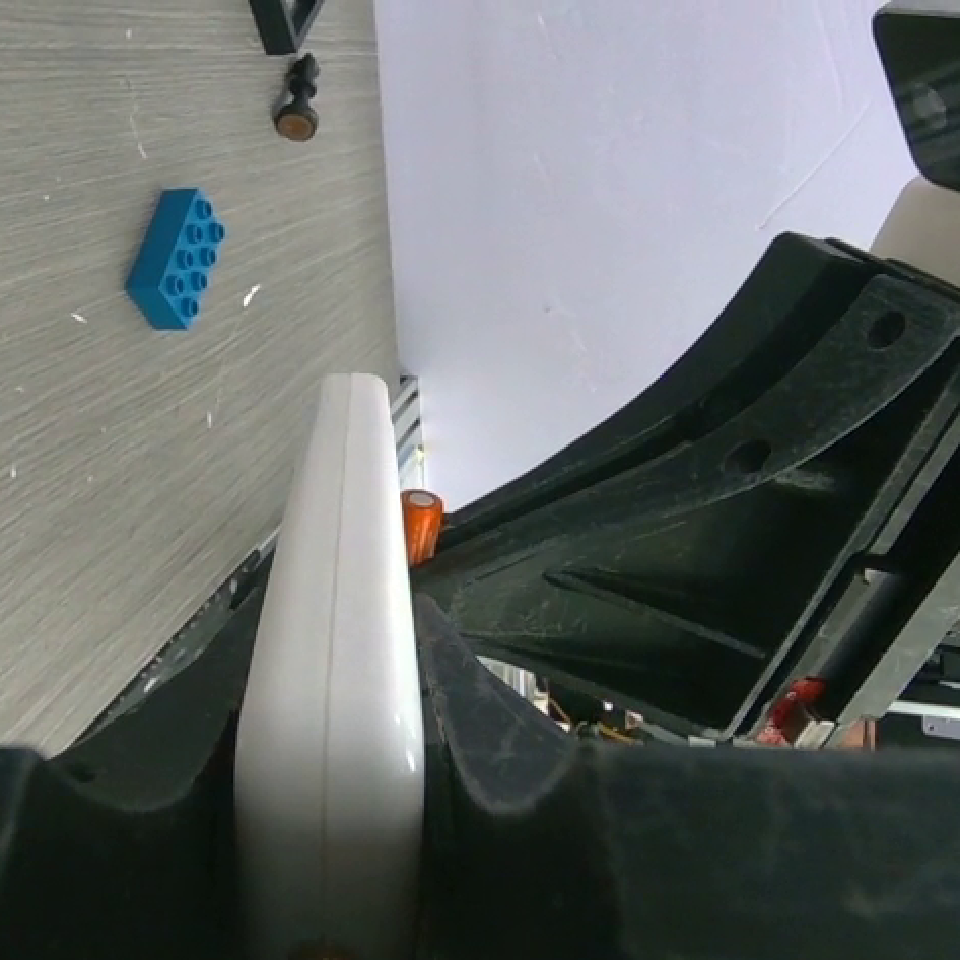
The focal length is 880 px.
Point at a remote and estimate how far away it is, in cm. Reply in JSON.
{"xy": [335, 609], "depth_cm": 8.8}
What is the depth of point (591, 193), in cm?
73.5
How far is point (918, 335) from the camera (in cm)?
15.4
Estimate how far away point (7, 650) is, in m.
0.349
